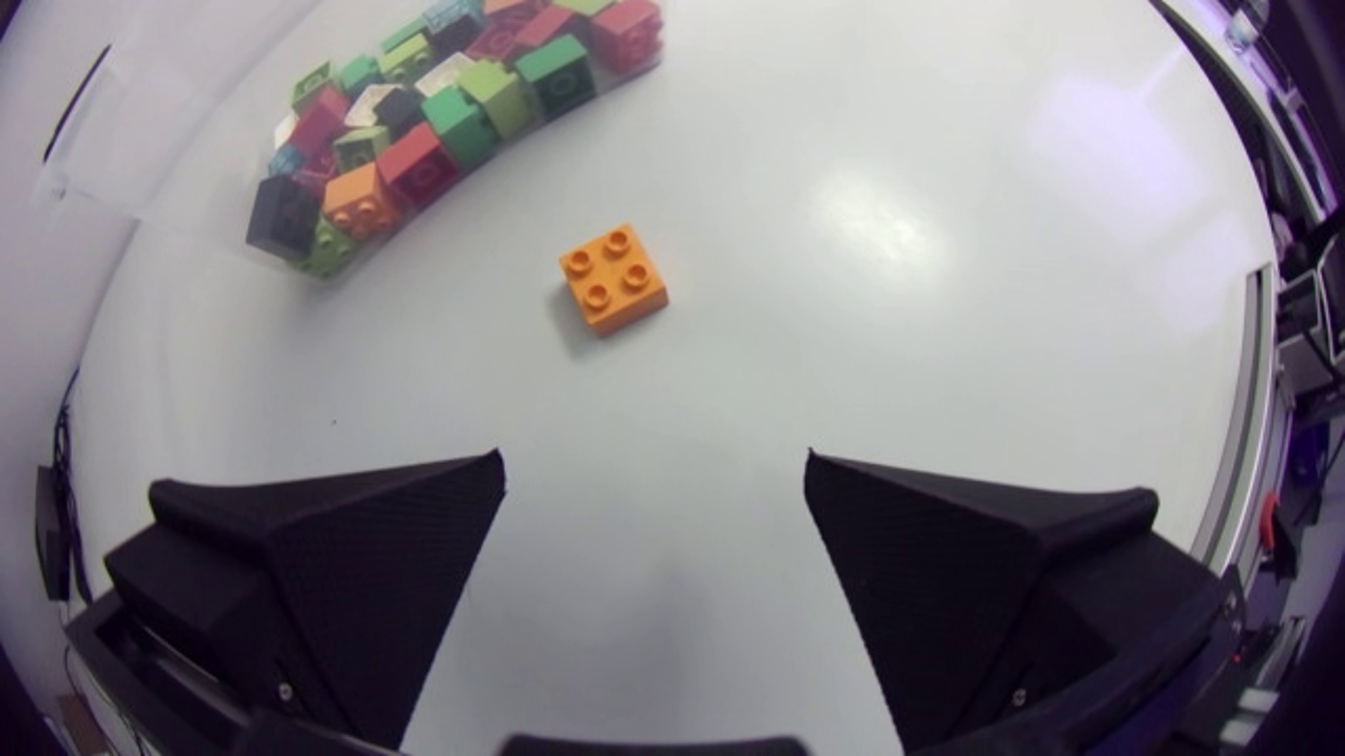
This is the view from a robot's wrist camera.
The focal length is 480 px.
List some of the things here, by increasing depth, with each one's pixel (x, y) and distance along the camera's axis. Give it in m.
green toy brick: [362, 72], 0.127 m
red toy brick: [322, 118], 0.132 m
green toy brick: [408, 61], 0.138 m
black toy brick: [284, 215], 0.155 m
red toy brick: [497, 40], 0.156 m
black toy brick: [398, 112], 0.157 m
green toy brick: [358, 148], 0.157 m
red toy brick: [553, 22], 0.163 m
orange toy brick: [614, 282], 0.176 m
orange toy brick: [356, 202], 0.181 m
green toy brick: [501, 93], 0.185 m
green toy brick: [461, 127], 0.188 m
red toy brick: [417, 166], 0.191 m
green toy brick: [330, 250], 0.194 m
red toy brick: [627, 34], 0.195 m
green toy brick: [560, 76], 0.196 m

